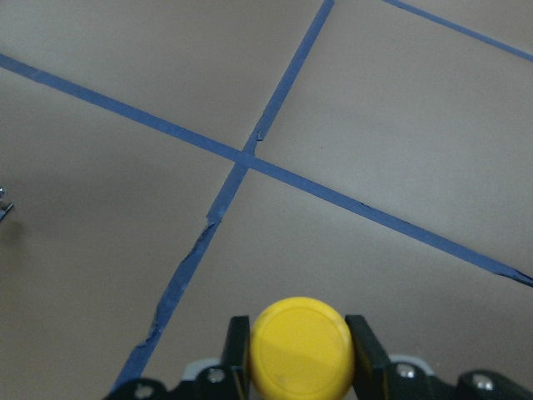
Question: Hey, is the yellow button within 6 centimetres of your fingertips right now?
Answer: Yes.

